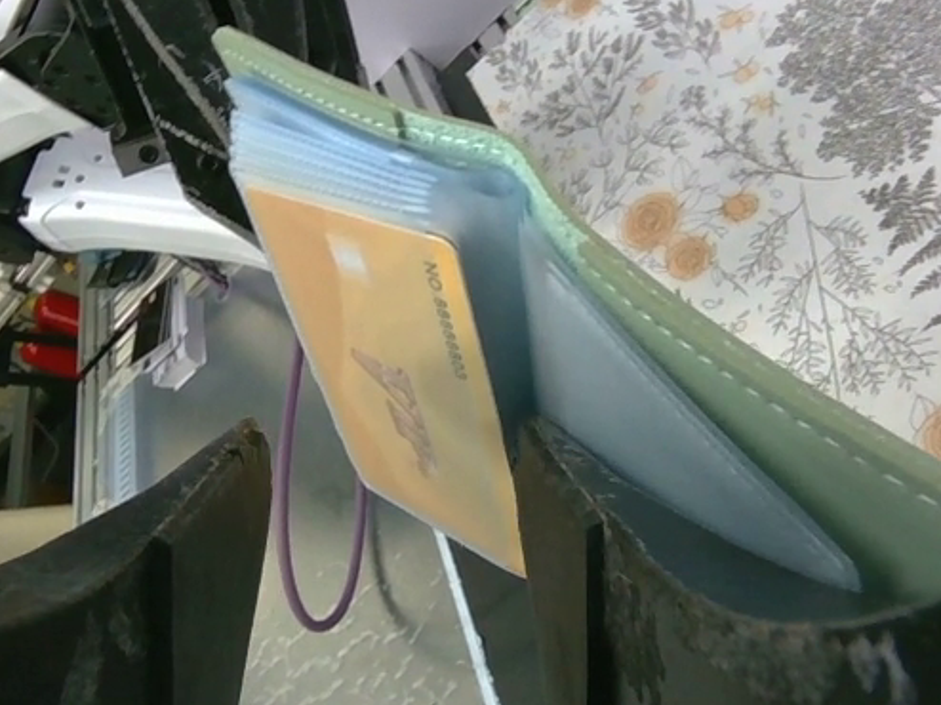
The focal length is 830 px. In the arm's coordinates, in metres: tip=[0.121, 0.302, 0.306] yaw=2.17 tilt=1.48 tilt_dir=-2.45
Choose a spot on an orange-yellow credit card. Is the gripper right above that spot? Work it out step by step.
Orange-yellow credit card: at (368, 273)
Where the gripper would land: (903, 654)
Gap right in the picture ≈ 0.009 m (measured in the arm's xy plane; from this camera angle, the point appears left of the landing spot)
Gap up in the picture ≈ 0.022 m
Picture right, in the arm's axes = (cos(yaw), sin(yaw)) = (cos(2.17), sin(2.17)) = (-0.564, 0.826)
Picture up, in the arm's axes = (-sin(yaw), cos(yaw)) = (-0.826, -0.564)
Move = gap right × picture right + gap up × picture up = 0.009 × (-0.564, 0.826) + 0.022 × (-0.826, -0.564) = (-0.023, -0.005) m
Goal = tip + move = (0.121, 0.302) + (-0.023, -0.005) = (0.098, 0.297) m
Length of the move = √((-0.023)² + (-0.005)²) = 0.024 m
Lined up (within 0.02 m)? 0.024 ≥ 0.02, so no
